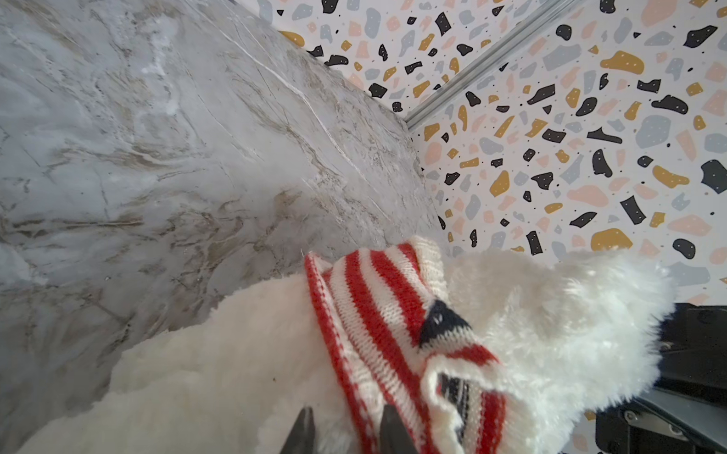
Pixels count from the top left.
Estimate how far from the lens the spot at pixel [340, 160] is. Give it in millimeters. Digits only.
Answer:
555
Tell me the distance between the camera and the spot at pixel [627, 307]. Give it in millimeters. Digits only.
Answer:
131
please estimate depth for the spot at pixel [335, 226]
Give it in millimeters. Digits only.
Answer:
470
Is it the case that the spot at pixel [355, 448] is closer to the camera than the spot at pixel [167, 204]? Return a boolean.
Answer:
true
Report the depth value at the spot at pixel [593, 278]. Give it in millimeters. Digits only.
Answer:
132
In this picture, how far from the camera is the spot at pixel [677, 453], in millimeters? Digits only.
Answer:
185
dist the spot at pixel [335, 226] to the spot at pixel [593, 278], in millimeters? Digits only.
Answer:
366
